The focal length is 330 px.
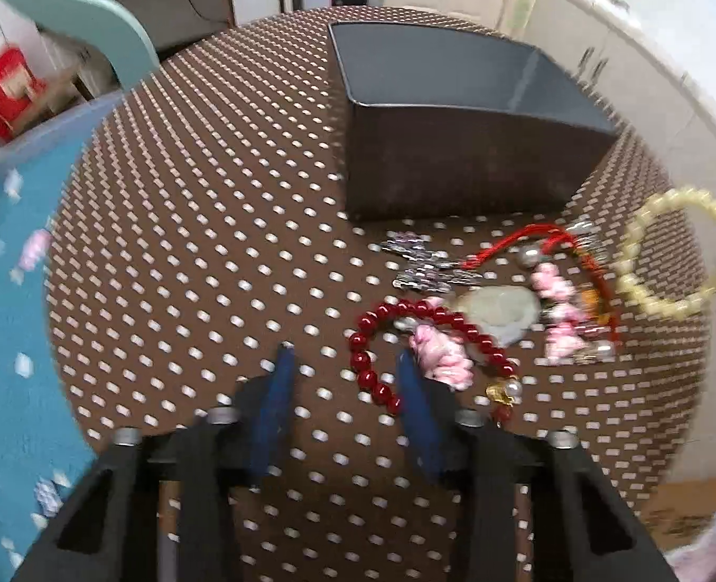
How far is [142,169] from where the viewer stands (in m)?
0.166

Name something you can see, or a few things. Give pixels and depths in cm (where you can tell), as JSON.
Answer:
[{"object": "dark red bead bracelet", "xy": [372, 352]}, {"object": "silver chain", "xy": [419, 267]}, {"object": "pink charm", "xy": [443, 358], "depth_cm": 12.4}, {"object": "pale green stone pendant", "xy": [501, 313], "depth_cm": 13.2}]

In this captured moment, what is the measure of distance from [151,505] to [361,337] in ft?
0.321

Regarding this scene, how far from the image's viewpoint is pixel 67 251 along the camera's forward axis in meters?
0.138

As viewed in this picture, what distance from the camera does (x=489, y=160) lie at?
0.415 ft

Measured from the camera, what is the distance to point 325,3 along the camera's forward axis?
3.645 ft

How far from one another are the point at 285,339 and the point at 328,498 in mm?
68

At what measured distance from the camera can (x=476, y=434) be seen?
71mm

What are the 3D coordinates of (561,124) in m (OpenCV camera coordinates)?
(0.089, -0.070, 0.106)

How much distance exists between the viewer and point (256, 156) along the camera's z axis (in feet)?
0.565

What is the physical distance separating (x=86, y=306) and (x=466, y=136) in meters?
0.199

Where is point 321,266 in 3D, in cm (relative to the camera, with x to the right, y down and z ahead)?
(-1.7, -1.1, 14.6)

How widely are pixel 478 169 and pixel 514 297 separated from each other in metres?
0.060

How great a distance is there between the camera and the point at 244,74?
214 millimetres

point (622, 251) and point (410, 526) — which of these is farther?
point (622, 251)

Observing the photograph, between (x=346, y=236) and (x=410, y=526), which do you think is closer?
(x=410, y=526)

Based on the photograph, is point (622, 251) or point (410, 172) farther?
point (622, 251)

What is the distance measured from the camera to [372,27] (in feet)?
0.446
